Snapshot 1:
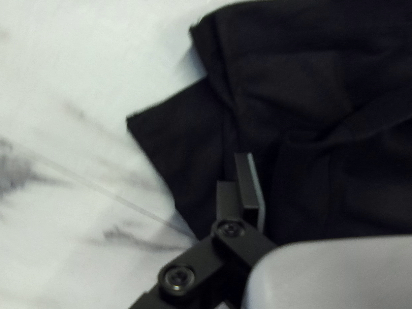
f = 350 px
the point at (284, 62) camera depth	8 in
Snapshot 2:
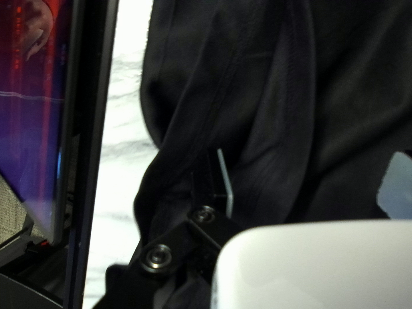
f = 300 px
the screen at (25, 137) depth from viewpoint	12 in
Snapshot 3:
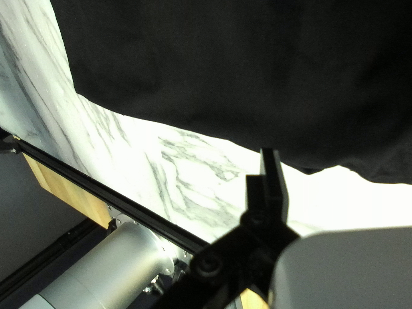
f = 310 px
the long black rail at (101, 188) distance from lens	20 in
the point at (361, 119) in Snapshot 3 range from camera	6 in
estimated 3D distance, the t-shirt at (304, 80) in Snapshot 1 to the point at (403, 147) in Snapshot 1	3 in
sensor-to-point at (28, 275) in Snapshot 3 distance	33 in
